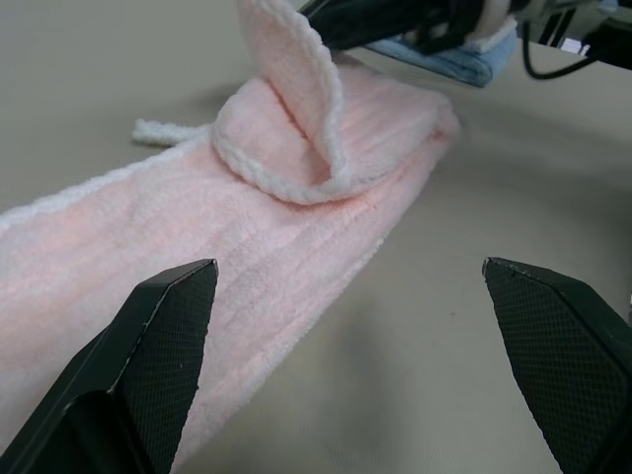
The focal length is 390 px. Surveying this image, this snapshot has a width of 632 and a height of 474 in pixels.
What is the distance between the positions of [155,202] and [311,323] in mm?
89

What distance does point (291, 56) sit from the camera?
19.1 cm

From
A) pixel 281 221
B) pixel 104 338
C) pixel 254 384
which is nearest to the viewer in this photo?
pixel 104 338

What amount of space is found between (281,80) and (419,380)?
6.16 inches

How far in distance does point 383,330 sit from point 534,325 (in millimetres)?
74

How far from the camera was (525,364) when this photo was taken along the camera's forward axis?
0.271 ft

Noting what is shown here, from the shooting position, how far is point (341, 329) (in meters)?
0.145

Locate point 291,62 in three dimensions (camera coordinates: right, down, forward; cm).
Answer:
(-1.2, -8.7, 19.2)

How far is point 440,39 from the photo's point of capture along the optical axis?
229mm

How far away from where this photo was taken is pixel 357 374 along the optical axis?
134 mm

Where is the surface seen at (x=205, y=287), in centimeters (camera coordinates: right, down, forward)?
(-2.7, 1.2, 9.5)

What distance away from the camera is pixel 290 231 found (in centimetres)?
17.0

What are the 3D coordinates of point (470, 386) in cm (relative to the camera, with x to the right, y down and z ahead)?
(5.4, 5.2, 13.6)

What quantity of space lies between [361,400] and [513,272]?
68 mm

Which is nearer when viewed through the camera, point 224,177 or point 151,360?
point 151,360

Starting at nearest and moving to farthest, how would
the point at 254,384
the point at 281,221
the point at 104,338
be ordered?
the point at 104,338 → the point at 254,384 → the point at 281,221

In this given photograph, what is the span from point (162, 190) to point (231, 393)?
0.334ft

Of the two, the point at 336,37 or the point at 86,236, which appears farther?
the point at 336,37

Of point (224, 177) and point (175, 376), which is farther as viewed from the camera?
point (224, 177)

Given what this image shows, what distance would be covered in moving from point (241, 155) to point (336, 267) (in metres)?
0.074

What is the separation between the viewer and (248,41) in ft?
0.674

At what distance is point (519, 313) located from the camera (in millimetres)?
85

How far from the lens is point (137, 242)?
0.154 m
